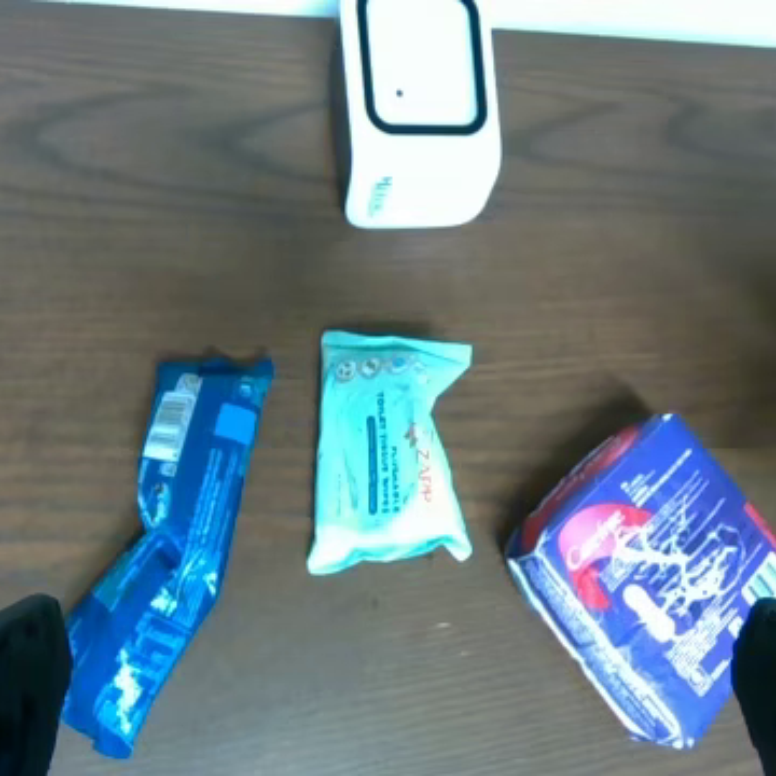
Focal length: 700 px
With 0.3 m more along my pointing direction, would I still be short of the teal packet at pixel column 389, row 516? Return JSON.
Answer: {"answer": false}
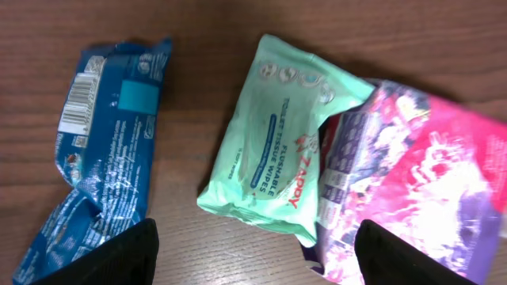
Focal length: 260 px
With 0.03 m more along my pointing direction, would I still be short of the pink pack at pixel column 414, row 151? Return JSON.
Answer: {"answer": true}
